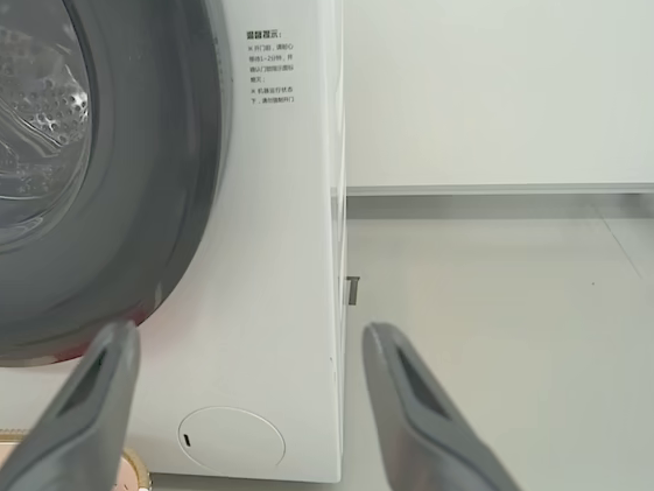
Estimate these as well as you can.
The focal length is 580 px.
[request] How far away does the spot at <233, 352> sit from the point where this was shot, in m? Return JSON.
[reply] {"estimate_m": 0.462}
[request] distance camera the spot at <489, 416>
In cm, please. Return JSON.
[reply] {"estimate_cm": 66.9}
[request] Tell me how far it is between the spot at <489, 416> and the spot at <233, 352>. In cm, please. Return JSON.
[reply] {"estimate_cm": 34.5}
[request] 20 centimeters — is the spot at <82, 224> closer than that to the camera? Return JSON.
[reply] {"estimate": false}
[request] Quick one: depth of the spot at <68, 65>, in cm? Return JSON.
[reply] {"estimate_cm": 37.0}
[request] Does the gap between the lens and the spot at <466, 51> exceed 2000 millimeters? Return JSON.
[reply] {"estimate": false}
